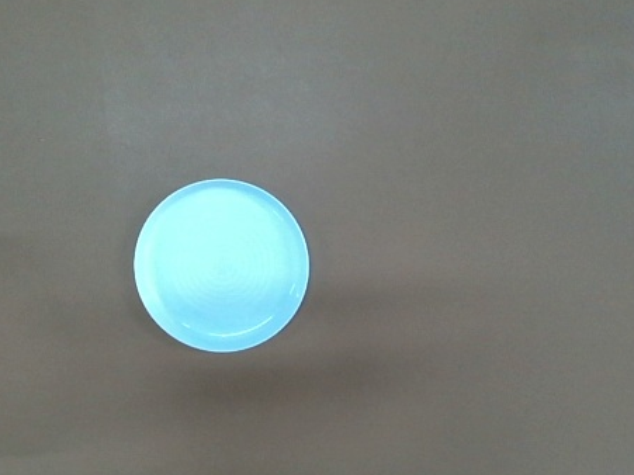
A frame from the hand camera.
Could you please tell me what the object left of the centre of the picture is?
It is a round, light blue plate.

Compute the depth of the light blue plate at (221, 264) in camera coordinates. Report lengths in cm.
58.7 centimeters

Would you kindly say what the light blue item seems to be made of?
It seems to be made of a hard, glossy material such as plastic or glazed ceramic.

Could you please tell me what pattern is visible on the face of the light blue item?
Faint concentric rings

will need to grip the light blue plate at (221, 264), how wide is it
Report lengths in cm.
18.4 centimeters

